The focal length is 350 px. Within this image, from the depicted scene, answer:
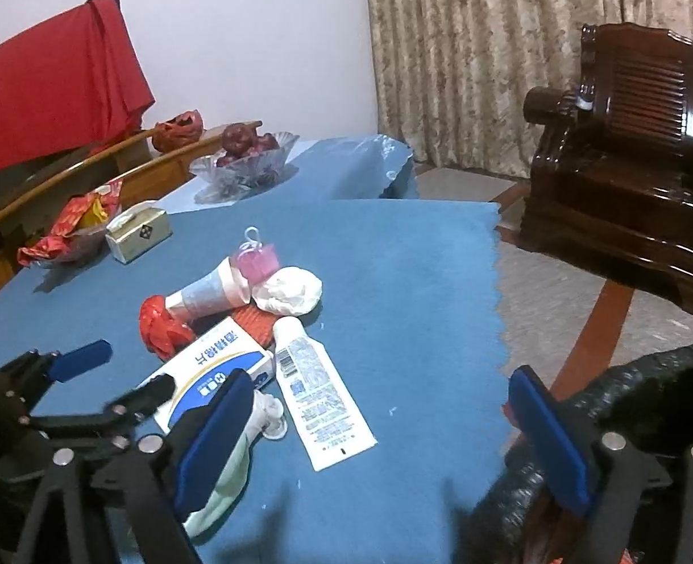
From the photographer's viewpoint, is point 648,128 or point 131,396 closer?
point 131,396

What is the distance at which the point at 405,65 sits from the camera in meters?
2.091

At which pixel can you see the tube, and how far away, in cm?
[319,398], 25.0 cm

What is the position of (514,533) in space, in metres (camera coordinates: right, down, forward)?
(0.077, 0.123, 0.122)

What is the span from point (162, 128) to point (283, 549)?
5.211 feet

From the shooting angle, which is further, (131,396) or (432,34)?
(432,34)

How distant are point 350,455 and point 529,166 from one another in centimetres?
214.5

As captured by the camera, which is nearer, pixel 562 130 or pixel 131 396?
pixel 131 396

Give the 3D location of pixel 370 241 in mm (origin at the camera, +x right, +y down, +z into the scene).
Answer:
(30, -51, 439)

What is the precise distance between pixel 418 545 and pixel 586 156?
1.499 meters

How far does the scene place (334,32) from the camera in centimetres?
195.0

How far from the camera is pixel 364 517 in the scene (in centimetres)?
17.4

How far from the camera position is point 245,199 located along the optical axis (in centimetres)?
70.2

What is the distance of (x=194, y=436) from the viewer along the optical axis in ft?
0.256

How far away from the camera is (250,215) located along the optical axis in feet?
1.969

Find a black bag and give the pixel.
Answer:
(665, 427)

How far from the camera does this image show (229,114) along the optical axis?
67.74 inches

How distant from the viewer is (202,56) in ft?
4.794

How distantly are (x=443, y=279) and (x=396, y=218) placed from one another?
0.146 m
